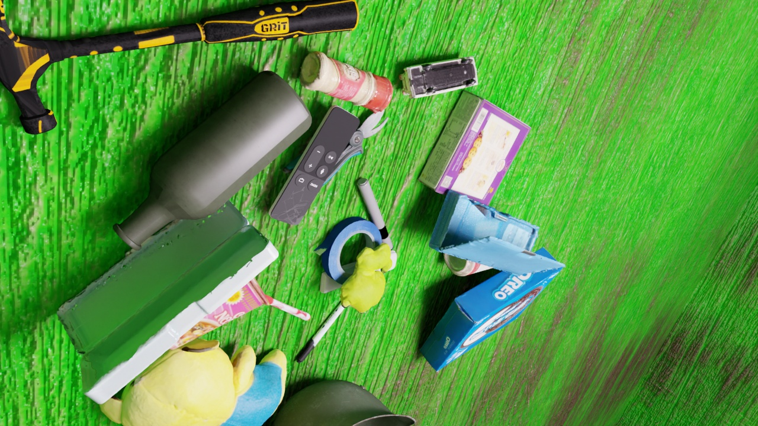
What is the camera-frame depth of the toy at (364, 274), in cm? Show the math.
Edge pixels: (387, 244), (353, 308)
Physical size across the view: about 9.8 cm
Size in pixels = sqrt((387 - 353)^2 + (308 - 244)^2) = 72 px
Focal length: about 540 px
Distance = focal length * physical size / size in pixels = 540 * 9.8 / 72 = 73.5 cm
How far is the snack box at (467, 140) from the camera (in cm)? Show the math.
Edge pixels: (488, 100), (439, 193)
Physical size across the view: about 15.5 cm
Size in pixels = sqrt((488 - 439)^2 + (193 - 100)^2) = 105 px
Distance = focal length * physical size / size in pixels = 540 * 15.5 / 105 = 79.7 cm
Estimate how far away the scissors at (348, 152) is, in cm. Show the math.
Edge pixels: (285, 170), (385, 112)
Physical size across the view: about 13.7 cm
Size in pixels = sqrt((385 - 285)^2 + (170 - 112)^2) = 116 px
Distance = focal length * physical size / size in pixels = 540 * 13.7 / 116 = 63.8 cm
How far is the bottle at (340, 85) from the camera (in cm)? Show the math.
Edge pixels: (301, 66), (391, 97)
Physical size across the view: about 10.5 cm
Size in pixels = sqrt((391 - 301)^2 + (97 - 66)^2) = 95 px
Distance = focal length * physical size / size in pixels = 540 * 10.5 / 95 = 59.7 cm
